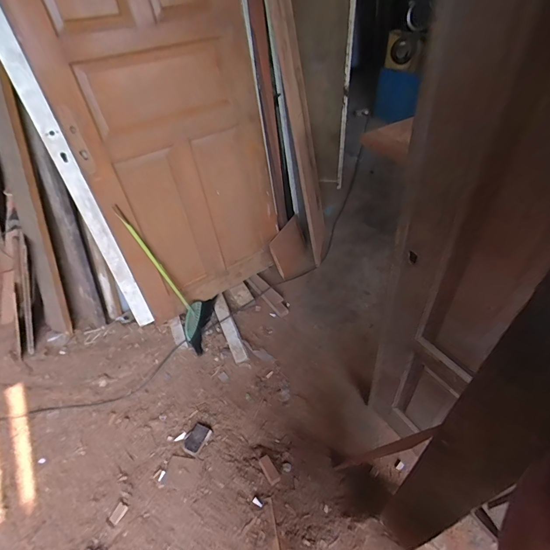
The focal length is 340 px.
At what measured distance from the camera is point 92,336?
181.7 centimetres

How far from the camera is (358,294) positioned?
76.53 inches

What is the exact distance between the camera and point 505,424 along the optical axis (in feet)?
1.481

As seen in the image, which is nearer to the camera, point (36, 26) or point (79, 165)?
point (36, 26)

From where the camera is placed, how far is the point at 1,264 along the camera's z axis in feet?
6.215

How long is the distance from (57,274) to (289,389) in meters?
1.243

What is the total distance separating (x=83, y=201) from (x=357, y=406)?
1.474 metres

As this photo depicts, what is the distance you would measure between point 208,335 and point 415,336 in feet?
3.765

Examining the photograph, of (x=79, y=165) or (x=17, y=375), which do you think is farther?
(x=17, y=375)

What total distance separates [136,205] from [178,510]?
121.8 centimetres

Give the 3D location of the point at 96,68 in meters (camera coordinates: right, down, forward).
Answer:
(-0.657, -0.762, 1.243)

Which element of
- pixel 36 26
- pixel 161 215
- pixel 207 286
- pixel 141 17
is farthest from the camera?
pixel 207 286

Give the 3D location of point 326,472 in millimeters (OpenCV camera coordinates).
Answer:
(194, 744, 1270)

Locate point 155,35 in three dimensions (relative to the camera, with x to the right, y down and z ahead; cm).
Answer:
(-46.5, -93.5, 131.6)

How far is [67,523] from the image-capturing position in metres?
1.194

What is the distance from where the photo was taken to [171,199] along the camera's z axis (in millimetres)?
1607

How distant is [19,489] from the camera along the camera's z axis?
1.286 metres

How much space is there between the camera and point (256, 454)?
131.5 cm

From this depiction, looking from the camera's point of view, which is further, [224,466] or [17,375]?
[17,375]

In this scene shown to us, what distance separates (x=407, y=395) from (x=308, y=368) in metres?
0.610

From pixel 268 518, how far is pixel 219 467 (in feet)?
0.825

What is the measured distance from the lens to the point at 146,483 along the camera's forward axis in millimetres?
1258

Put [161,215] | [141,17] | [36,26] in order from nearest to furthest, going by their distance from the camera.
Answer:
1. [36,26]
2. [141,17]
3. [161,215]
